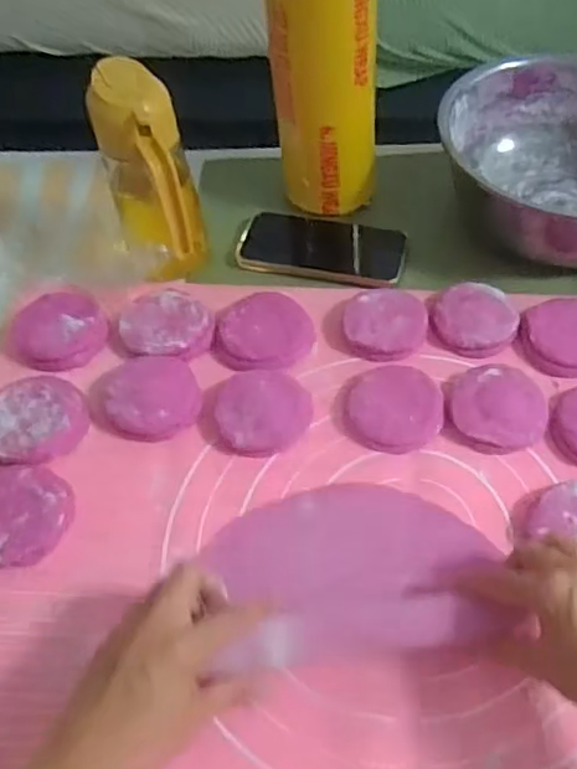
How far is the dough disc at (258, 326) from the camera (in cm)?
61.0
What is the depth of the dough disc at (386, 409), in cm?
57.2
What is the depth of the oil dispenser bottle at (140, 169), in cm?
58.9
